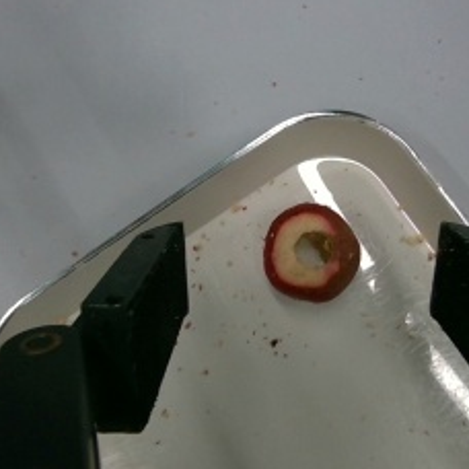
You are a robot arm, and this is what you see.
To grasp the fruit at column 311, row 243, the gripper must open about 27 millimetres.
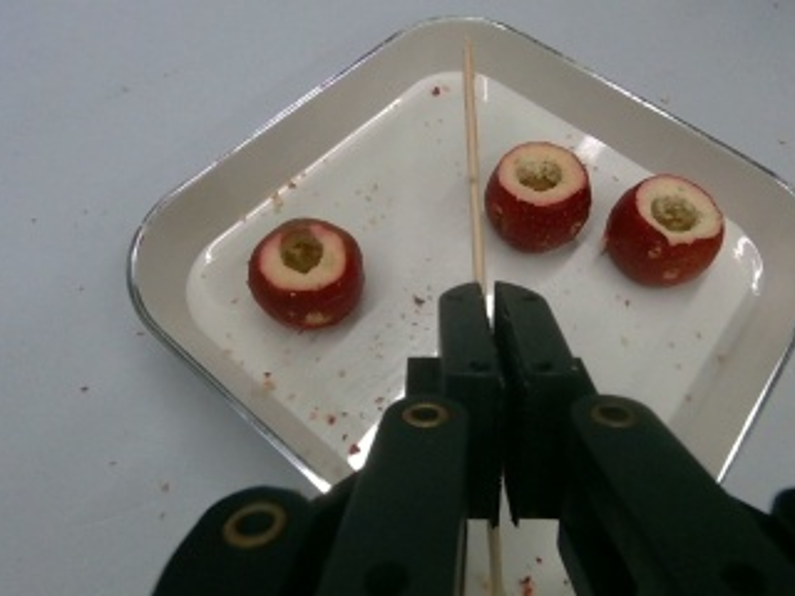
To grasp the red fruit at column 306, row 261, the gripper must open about 28 millimetres.
